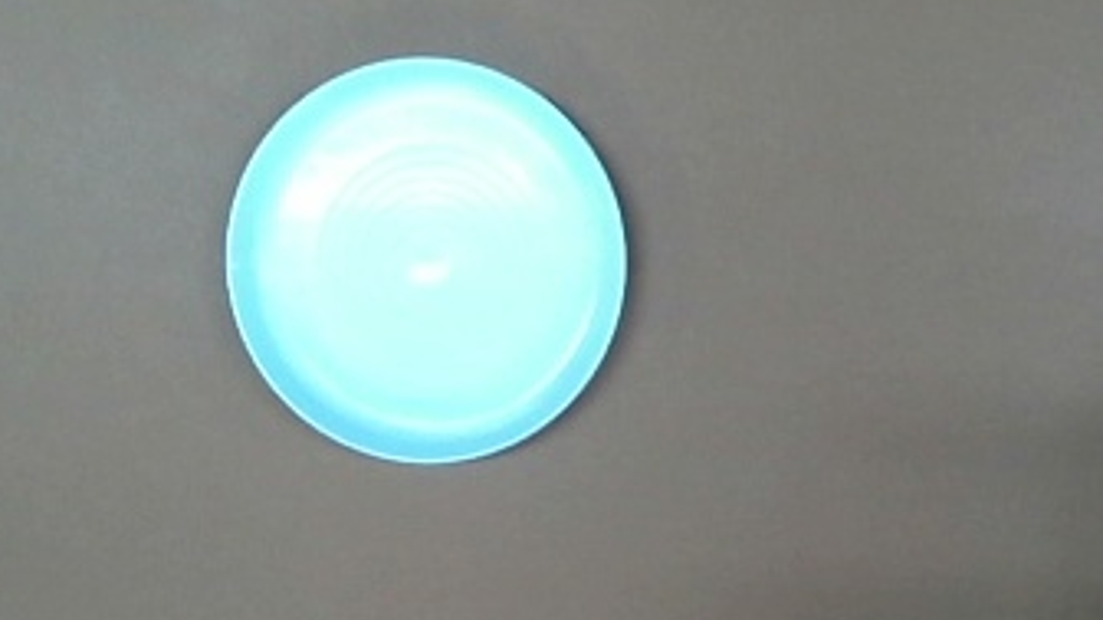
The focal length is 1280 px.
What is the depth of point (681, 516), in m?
0.614
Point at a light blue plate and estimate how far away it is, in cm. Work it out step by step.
Position in the image: (428, 254)
Opposite edges: (426, 60), (426, 460)
Size in pixels = 460 − 60 = 400 px
Physical size ≈ 18.4 cm
Depth = focal length × physical size / size in pixels = 1280 × 18.4 / 400 = 58.9 cm
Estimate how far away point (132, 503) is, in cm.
62.4
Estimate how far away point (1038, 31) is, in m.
0.578
